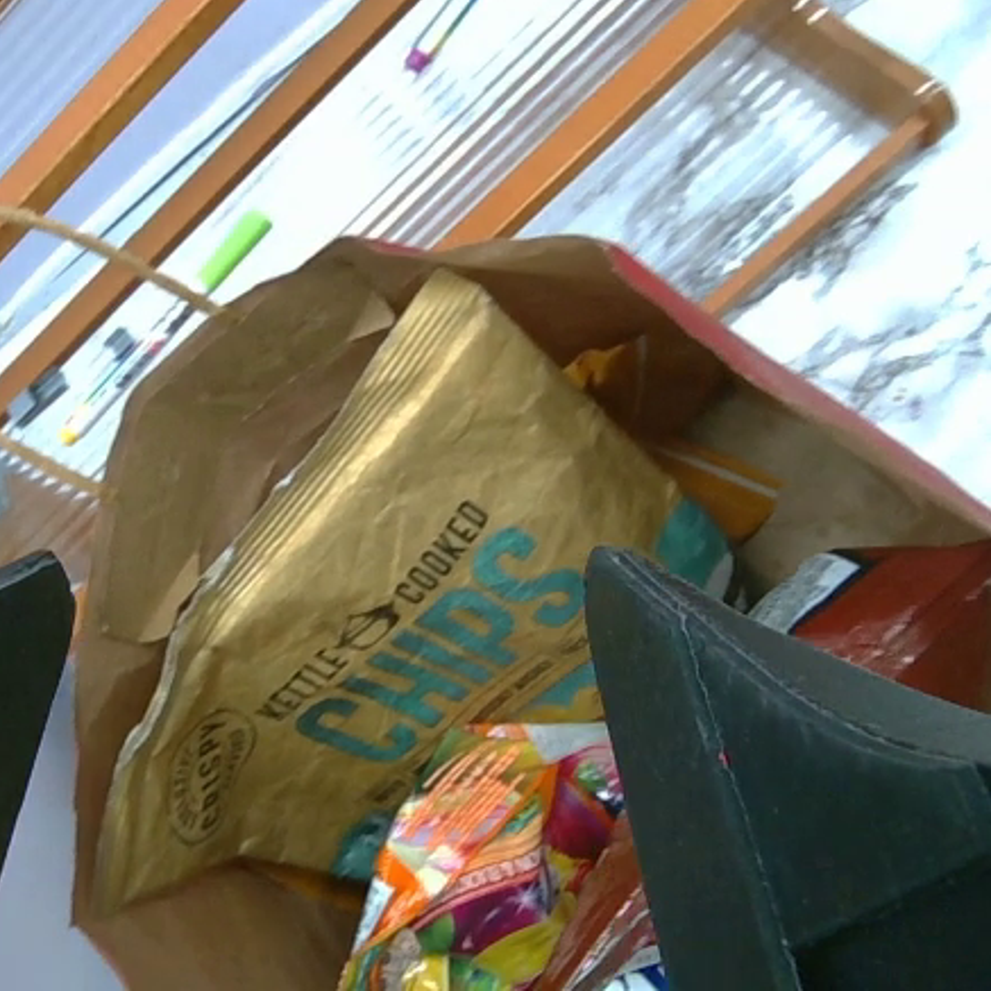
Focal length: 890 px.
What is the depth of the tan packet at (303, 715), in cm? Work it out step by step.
True size ≈ 21.1 cm
Endpoints: (122, 904), (598, 411)
Size in the image = √((598 − 122)² + (904 − 411)²) = 685 px
Distance = focal length × true size / size in the image = 890 × 21.1 / 685 = 27.4 cm
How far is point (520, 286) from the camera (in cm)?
27.7
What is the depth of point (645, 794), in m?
0.12
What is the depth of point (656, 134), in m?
0.50
